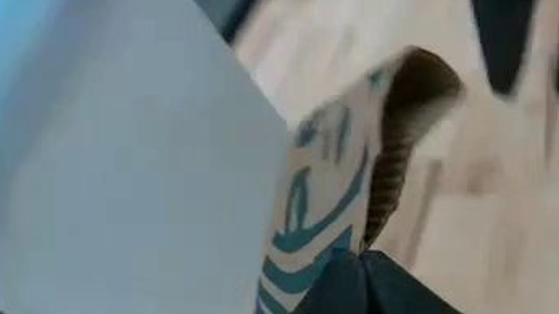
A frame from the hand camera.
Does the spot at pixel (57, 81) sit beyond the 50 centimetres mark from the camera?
no
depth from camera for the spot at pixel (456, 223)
32.4 centimetres
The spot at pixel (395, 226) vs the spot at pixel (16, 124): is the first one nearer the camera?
no
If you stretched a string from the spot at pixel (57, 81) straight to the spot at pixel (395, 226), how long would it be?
22.4 centimetres
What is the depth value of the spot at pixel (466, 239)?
31.2 centimetres
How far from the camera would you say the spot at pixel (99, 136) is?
25.9 centimetres
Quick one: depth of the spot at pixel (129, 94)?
26.9 centimetres
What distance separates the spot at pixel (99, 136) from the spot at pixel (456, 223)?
21.6 centimetres
